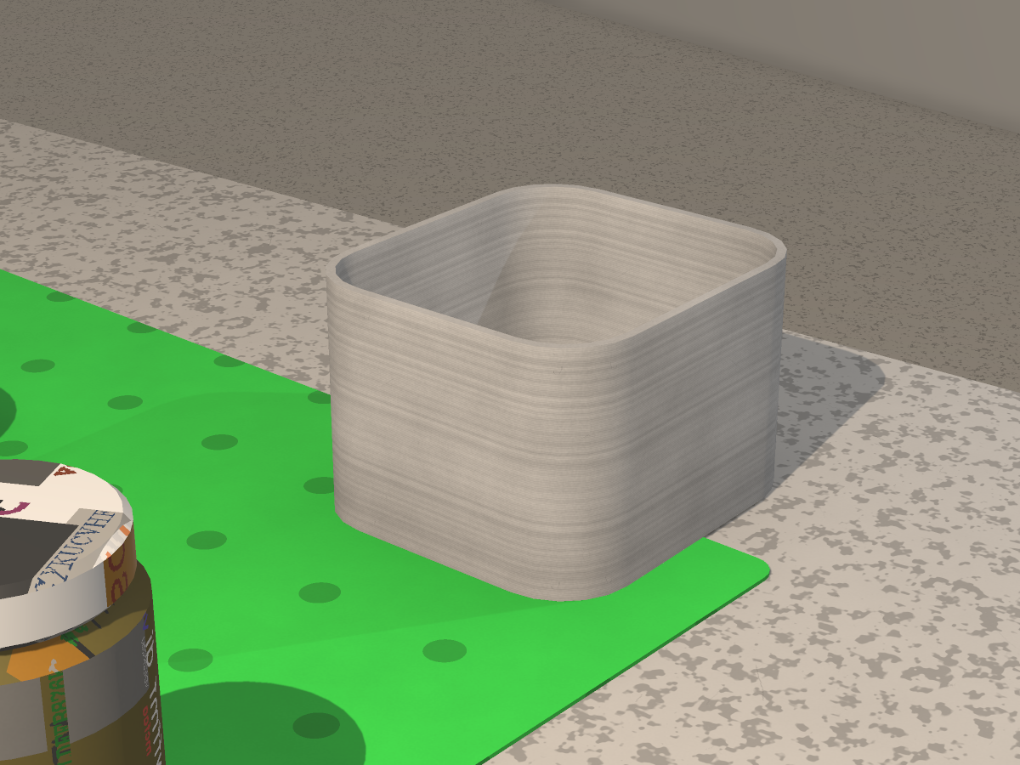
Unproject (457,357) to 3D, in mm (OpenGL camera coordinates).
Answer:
(-16, 8, -623)

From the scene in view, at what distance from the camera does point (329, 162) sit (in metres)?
3.388

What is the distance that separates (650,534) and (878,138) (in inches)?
116.63

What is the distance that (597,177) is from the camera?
10.890ft

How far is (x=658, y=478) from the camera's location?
642 millimetres

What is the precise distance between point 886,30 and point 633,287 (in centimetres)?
309.5

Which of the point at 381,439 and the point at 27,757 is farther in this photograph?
the point at 381,439

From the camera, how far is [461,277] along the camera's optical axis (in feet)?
2.374

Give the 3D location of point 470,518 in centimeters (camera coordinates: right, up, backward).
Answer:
(-1.2, -4.2, -64.2)

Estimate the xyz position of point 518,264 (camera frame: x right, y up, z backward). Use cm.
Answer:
(0.3, 4.2, -74.5)

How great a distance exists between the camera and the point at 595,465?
619mm

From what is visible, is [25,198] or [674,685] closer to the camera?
[674,685]

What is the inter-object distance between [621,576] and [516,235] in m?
0.154

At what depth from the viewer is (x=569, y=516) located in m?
0.624

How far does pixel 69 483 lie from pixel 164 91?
340.9 cm

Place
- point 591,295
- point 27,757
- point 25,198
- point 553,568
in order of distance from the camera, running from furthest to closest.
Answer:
point 25,198 > point 591,295 > point 553,568 > point 27,757

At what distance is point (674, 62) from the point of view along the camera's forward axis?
13.004ft

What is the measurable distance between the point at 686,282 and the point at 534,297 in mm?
63

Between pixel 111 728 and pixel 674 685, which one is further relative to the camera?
pixel 674 685

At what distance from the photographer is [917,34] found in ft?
11.989

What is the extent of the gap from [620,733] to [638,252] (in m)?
0.213

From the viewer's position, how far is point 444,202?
3203 millimetres

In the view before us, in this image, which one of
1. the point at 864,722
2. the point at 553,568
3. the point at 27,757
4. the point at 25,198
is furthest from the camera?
the point at 25,198
